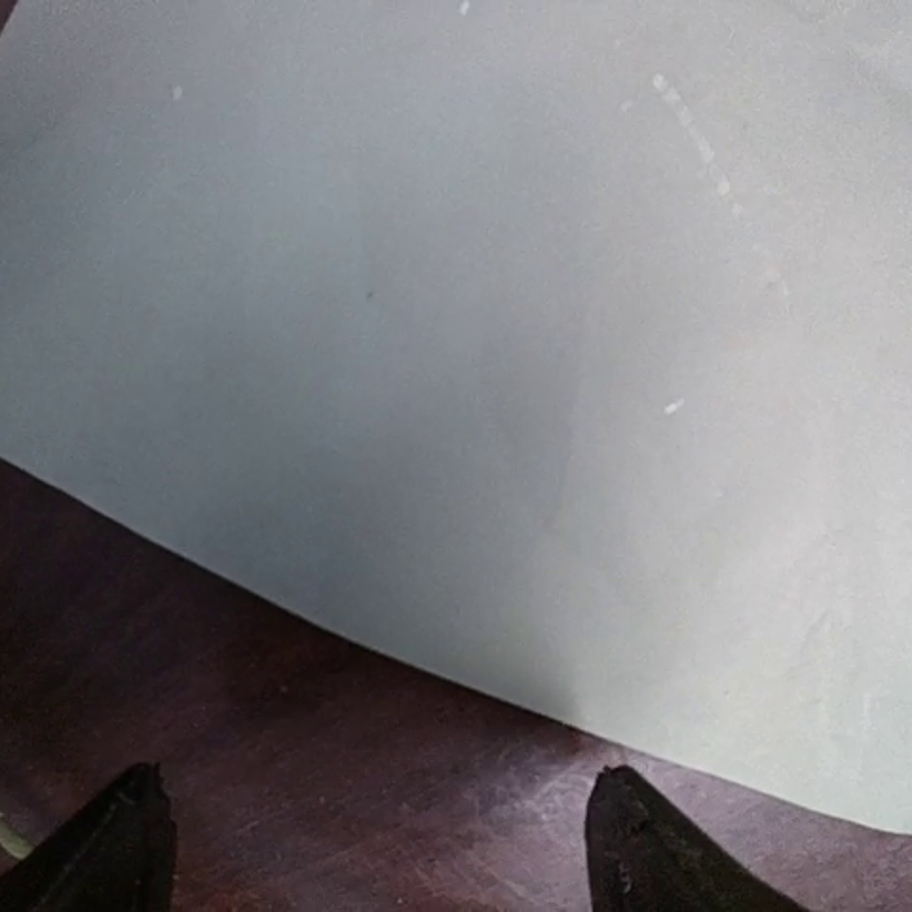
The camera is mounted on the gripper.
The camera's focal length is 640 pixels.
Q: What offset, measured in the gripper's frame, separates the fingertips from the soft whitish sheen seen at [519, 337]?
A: 2.0 cm to the right, 6.7 cm up, 2.9 cm forward.
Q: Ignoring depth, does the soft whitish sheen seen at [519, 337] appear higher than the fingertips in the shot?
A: Yes.
